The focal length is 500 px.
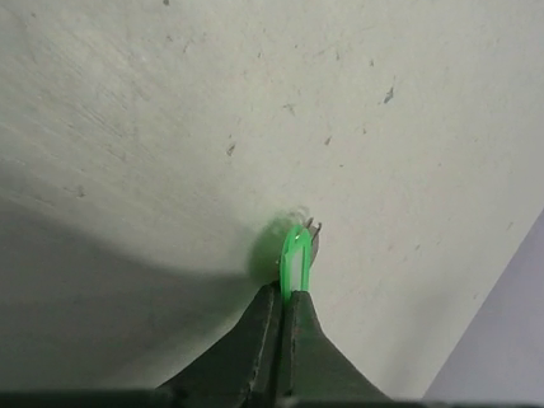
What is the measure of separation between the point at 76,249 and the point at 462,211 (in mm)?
268

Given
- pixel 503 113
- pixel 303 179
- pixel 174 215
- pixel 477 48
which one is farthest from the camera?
pixel 503 113

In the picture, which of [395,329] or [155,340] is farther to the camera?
[395,329]

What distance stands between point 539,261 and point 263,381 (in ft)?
2.273

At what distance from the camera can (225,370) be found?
84 millimetres

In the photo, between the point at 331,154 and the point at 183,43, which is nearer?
the point at 183,43

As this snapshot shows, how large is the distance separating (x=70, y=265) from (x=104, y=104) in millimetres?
31

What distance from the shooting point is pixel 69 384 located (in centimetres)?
11.0

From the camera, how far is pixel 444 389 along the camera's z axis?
656 millimetres

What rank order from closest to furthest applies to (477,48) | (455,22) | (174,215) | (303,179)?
(174,215) → (303,179) → (455,22) → (477,48)

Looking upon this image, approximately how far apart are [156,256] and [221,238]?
0.067 ft

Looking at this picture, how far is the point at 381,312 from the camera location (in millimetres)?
279

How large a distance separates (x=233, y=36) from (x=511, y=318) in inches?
26.51

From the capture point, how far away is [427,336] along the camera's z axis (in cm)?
43.2

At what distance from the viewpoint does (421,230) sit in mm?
261

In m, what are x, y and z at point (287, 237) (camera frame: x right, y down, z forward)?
(0.005, 0.010, 0.147)

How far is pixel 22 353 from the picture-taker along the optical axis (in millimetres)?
97

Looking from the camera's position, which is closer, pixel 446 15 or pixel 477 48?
pixel 446 15

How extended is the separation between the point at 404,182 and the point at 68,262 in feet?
0.488

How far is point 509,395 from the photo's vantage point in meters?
0.626

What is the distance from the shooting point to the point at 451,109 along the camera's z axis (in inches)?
8.28

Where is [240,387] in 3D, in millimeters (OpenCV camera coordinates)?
(-5, 29, 77)

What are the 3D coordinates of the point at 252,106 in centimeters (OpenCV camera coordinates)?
(-0.4, -2.2, 11.4)
